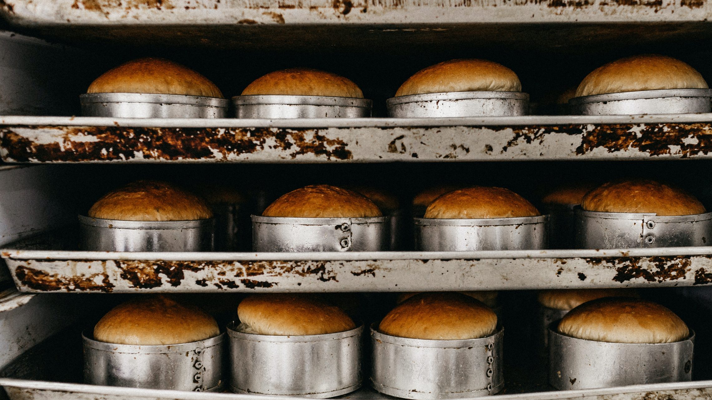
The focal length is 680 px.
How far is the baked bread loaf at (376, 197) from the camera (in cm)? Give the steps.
Edge pixels: (350, 187), (399, 208)
Actual size ≈ 5.6 cm
Size in pixels = sqrt((399 - 350)^2 + (208 - 187)^2) = 53 px
Distance = focal length * actual size / size in pixels = 680 * 5.6 / 53 = 71.8 cm
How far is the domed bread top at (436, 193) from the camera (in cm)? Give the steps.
Edge pixels: (412, 203), (462, 187)
Actual size ≈ 5.5 cm
Size in pixels = sqrt((462 - 412)^2 + (203 - 187)^2) = 52 px
Distance = focal length * actual size / size in pixels = 680 * 5.5 / 52 = 71.9 cm
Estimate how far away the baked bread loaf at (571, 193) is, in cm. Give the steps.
Edge pixels: (541, 201), (595, 185)
Actual size ≈ 5.8 cm
Size in pixels = sqrt((595 - 541)^2 + (201 - 185)^2) = 56 px
Distance = focal length * actual size / size in pixels = 680 * 5.8 / 56 = 70.4 cm
